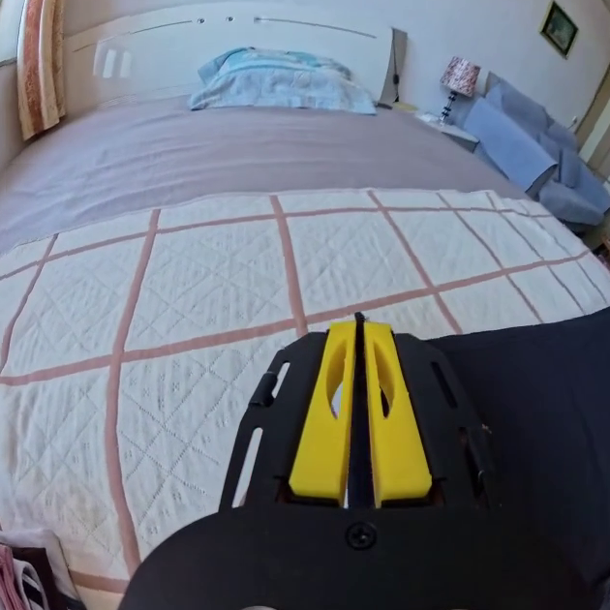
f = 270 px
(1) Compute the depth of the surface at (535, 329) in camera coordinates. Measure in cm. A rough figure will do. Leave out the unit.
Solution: 32
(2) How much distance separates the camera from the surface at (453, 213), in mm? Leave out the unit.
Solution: 521
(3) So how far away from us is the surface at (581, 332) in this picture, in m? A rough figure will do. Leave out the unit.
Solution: 0.32
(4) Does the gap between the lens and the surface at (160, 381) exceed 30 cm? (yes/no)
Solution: no
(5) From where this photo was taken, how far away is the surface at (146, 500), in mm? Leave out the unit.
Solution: 168
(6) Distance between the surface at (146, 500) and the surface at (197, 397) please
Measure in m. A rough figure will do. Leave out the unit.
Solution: 0.10
